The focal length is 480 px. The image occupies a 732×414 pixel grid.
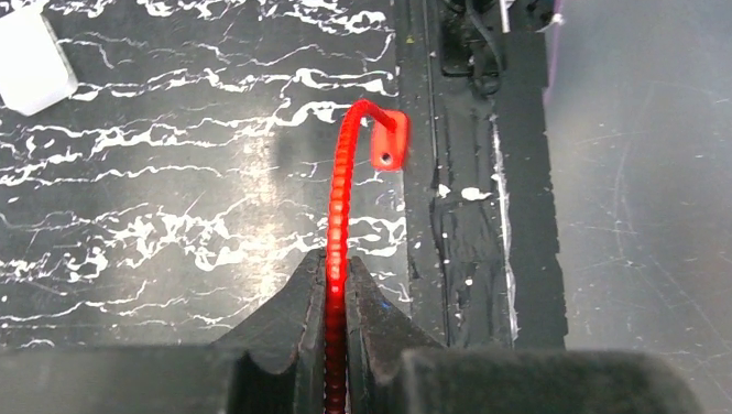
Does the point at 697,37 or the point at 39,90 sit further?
the point at 697,37

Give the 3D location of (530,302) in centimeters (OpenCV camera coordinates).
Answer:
(16.3, 9.5, 48.3)

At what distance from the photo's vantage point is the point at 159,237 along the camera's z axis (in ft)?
1.569

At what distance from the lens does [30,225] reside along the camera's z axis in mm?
474

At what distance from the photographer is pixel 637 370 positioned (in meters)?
0.034

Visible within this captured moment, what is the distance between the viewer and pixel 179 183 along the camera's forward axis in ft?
1.602

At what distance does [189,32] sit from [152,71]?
0.195ft

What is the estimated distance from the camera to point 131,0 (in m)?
0.519

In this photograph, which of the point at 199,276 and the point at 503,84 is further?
the point at 503,84

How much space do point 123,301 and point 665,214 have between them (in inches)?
22.15

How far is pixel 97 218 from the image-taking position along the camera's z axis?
1.569 ft

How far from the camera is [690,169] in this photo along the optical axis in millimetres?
514

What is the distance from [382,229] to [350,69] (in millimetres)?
177

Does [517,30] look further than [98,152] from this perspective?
Yes

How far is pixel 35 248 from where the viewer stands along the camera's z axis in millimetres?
471

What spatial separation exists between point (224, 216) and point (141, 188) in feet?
0.305

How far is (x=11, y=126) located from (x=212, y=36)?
9.35 inches

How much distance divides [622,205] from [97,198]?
547 millimetres

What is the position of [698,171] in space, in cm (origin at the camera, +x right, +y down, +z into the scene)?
(35.0, -3.8, 51.4)

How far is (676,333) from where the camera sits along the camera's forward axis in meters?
0.486

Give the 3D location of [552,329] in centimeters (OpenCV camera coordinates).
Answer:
(18.4, 12.2, 48.0)
